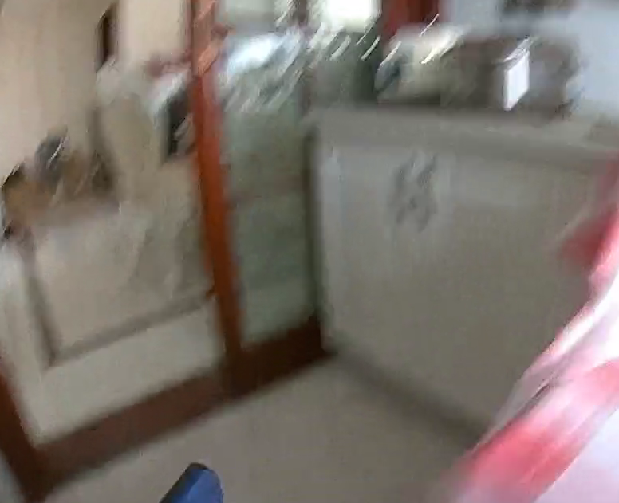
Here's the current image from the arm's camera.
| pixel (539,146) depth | 77.0 cm |
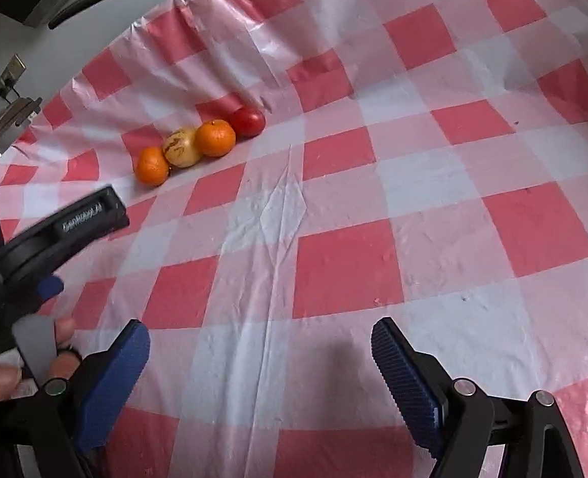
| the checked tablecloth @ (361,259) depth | 16.5 cm |
